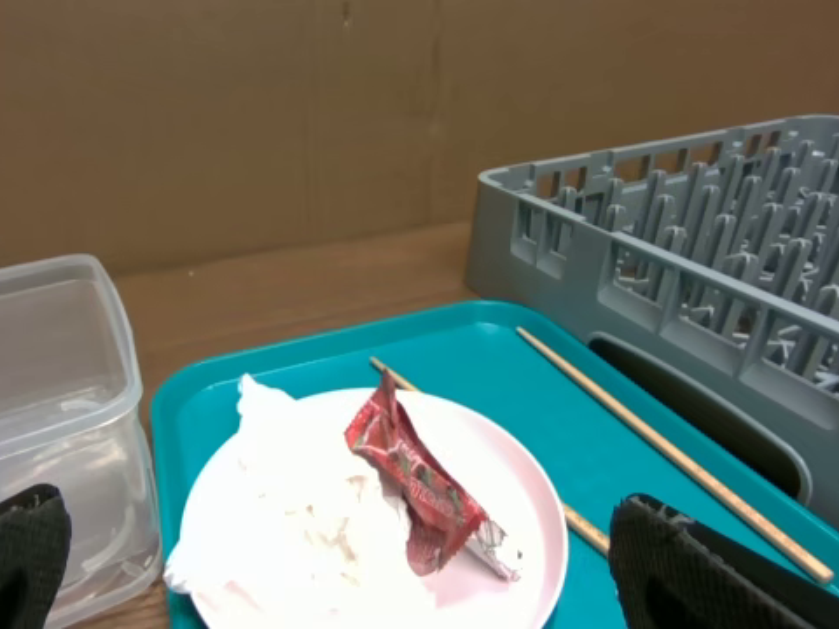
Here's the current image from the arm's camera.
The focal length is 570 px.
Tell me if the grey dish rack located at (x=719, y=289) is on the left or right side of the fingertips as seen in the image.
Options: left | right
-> right
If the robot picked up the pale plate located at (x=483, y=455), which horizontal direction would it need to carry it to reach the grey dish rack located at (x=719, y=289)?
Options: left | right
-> right
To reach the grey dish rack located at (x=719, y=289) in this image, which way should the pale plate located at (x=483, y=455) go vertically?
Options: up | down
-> up
